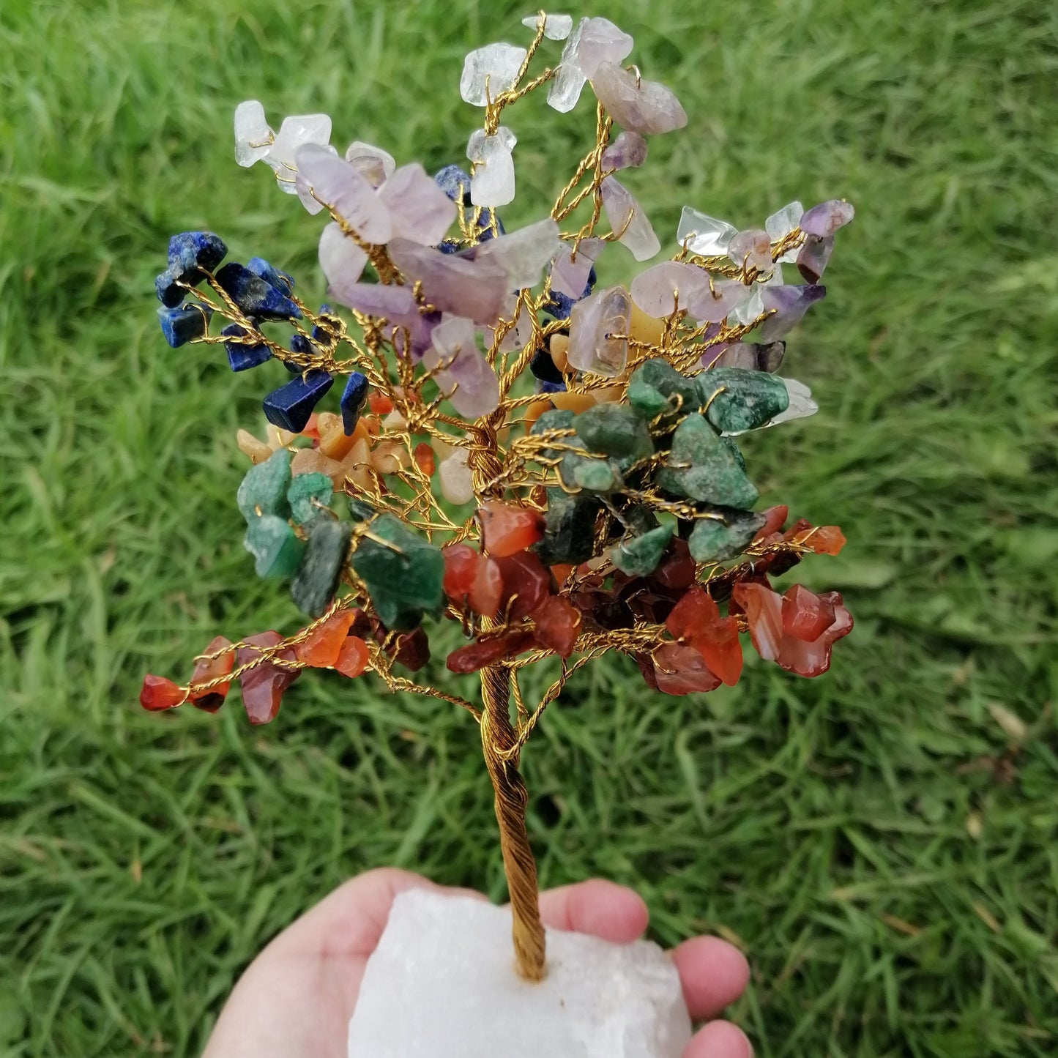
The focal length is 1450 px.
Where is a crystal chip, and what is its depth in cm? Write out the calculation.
Pixel: (637, 100)
Edge pixels: (591, 76), (682, 127)
Apparent size = sqrt((682 - 591)^2 + (127 - 76)^2) = 104 px
Physical size: about 1.7 cm
Distance = focal length * physical size / apparent size = 1450 * 1.7 / 104 = 23.7 cm
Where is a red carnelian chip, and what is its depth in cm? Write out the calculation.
Pixel: (487, 651)
Edge pixels: (446, 665), (531, 636)
Apparent size = sqrt((531 - 446)^2 + (665 - 636)^2) = 90 px
Physical size: about 1.5 cm
Distance = focal length * physical size / apparent size = 1450 * 1.5 / 90 = 24.2 cm
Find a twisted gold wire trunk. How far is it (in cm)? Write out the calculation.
Pixel: (511, 822)
Edge pixels: (490, 668), (534, 979)
Apparent size = sqrt((534 - 490)^2 + (979 - 668)^2) = 314 px
Physical size: about 6.6 cm
Distance = focal length * physical size / apparent size = 1450 * 6.6 / 314 = 30.5 cm
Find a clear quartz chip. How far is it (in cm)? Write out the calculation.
Pixel: (251, 133)
Edge pixels: (251, 99), (251, 164)
Apparent size = 164 - 99 = 65 px
Physical size: about 1.1 cm
Distance = focal length * physical size / apparent size = 1450 * 1.1 / 65 = 24.5 cm
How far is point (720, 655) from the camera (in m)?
0.250
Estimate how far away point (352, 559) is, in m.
0.226
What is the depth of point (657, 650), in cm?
26.7
